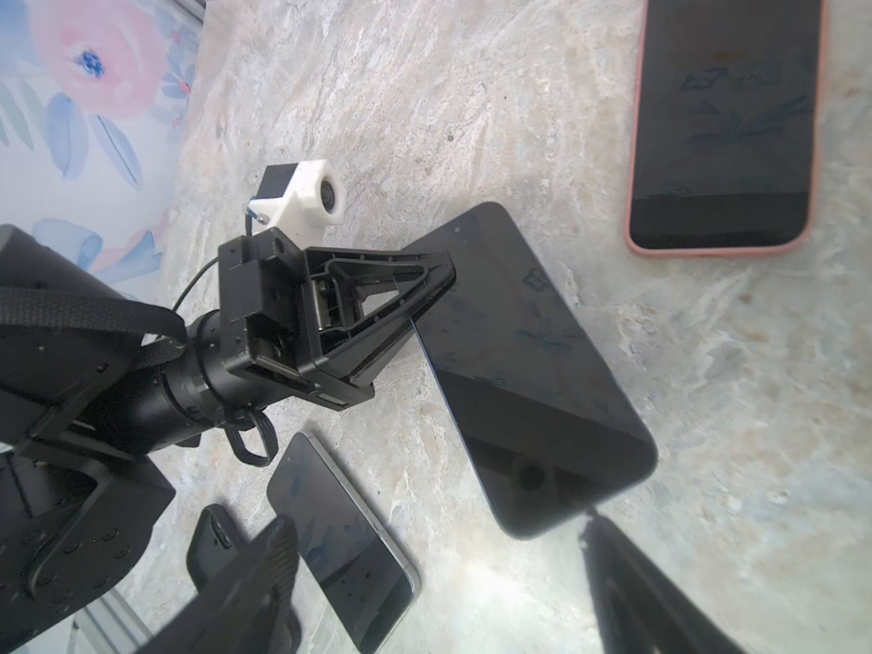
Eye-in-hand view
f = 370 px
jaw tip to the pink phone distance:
21.5 cm
